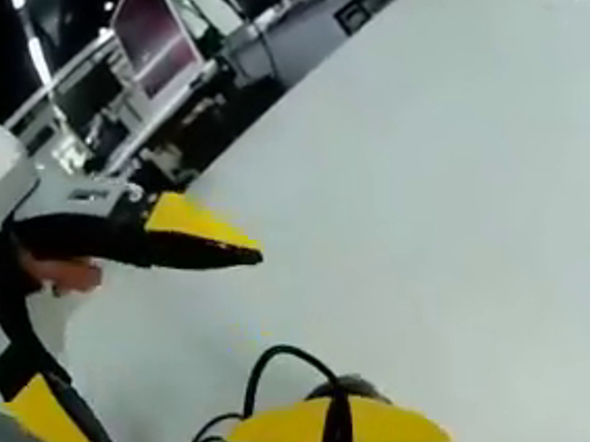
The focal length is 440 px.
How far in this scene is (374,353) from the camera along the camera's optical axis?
0.633 ft

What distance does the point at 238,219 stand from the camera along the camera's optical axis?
1.385 feet

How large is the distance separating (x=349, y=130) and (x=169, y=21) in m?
0.45

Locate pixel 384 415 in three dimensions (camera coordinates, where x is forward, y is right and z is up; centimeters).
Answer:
(9.1, 1.9, -4.4)

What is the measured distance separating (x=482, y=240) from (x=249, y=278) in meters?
0.18

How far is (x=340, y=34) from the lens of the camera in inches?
79.48

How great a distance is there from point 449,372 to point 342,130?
1.004 feet

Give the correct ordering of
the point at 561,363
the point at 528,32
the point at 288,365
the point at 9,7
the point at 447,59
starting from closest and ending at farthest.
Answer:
the point at 561,363, the point at 288,365, the point at 528,32, the point at 447,59, the point at 9,7

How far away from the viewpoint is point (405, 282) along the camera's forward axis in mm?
215

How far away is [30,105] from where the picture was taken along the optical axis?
14.365ft

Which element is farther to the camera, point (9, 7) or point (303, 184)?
point (9, 7)

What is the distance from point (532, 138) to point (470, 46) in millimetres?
201

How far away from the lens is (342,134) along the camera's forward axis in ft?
1.36

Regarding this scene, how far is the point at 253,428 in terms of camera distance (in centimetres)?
8.8

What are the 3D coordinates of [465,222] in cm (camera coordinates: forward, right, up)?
(21.6, 8.8, -0.2)

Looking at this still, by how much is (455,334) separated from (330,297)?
8.8 cm

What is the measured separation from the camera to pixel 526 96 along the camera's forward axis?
258mm

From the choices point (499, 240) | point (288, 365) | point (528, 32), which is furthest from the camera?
point (528, 32)

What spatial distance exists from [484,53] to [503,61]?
0.04 m

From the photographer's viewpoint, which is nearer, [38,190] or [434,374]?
[434,374]

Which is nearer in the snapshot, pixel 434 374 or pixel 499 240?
pixel 434 374

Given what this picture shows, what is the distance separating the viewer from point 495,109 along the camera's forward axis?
10.78 inches

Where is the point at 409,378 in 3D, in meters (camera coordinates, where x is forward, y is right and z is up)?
(0.170, 0.046, -0.066)
